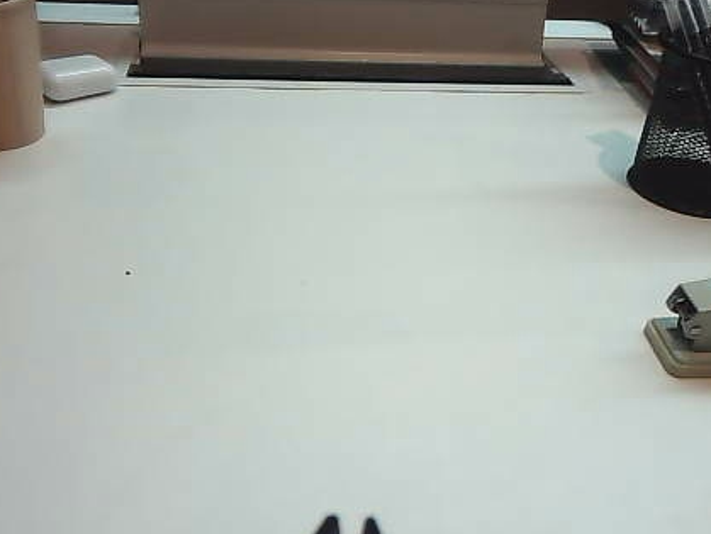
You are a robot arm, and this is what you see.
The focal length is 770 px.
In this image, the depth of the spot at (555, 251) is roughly 42.8cm.
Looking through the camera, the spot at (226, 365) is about 34.3cm away.
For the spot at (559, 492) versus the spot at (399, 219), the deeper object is the spot at (399, 219).
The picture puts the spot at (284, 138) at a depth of 54.4cm.
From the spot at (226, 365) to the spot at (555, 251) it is 19.6cm.
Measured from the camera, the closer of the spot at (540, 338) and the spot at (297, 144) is the spot at (540, 338).
